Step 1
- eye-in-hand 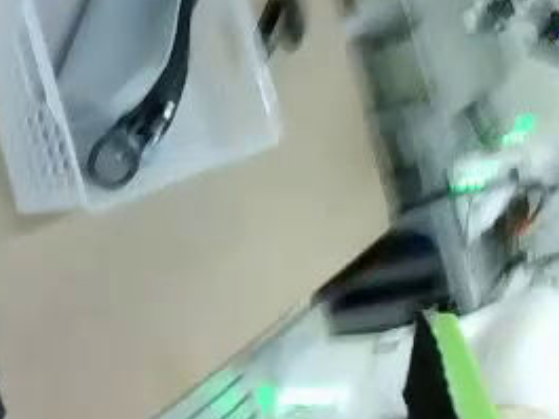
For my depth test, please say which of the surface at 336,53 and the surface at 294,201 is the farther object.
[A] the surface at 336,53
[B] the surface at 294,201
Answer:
[A] the surface at 336,53
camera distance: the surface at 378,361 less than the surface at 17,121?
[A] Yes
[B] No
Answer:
[B] No
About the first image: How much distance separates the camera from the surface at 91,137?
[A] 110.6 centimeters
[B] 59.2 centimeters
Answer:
[B] 59.2 centimeters
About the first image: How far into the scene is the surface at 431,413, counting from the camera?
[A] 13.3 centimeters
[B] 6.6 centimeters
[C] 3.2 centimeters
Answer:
[A] 13.3 centimeters
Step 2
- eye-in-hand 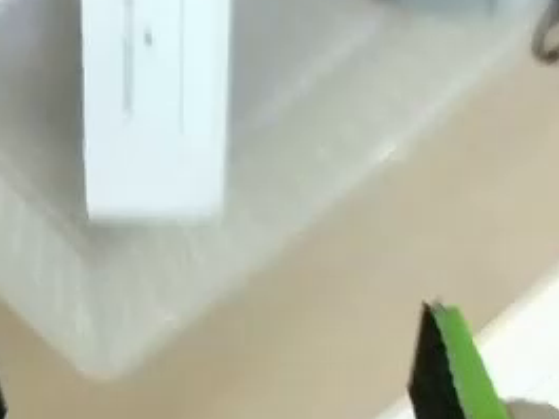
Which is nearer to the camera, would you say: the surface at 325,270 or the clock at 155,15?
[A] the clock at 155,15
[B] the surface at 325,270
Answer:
[A] the clock at 155,15
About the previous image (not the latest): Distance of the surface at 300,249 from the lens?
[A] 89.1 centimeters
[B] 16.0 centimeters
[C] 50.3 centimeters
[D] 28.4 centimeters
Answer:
[A] 89.1 centimeters
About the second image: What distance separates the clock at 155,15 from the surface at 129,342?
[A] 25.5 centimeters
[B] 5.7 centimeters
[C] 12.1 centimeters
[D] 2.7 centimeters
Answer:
[C] 12.1 centimeters
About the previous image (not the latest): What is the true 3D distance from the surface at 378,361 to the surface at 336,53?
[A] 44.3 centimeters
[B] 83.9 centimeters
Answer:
[A] 44.3 centimeters
